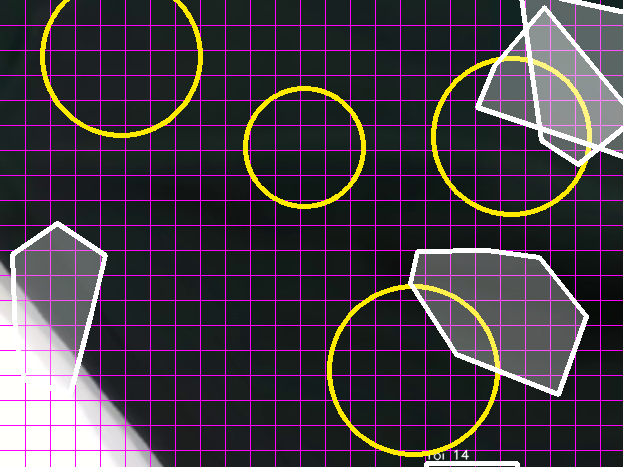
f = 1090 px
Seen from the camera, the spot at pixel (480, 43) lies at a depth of 367 mm.
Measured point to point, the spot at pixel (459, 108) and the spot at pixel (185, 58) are 87 mm apart.
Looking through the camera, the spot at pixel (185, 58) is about 331 mm away.
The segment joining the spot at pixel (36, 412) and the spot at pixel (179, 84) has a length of 116 mm.
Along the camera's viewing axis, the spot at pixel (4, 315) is 258 mm out.
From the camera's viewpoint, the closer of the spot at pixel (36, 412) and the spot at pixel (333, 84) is the spot at pixel (36, 412).
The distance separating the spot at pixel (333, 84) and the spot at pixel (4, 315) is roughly 128 mm.
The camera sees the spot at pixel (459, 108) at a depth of 345 mm.
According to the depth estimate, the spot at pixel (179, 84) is 323 mm from the camera.
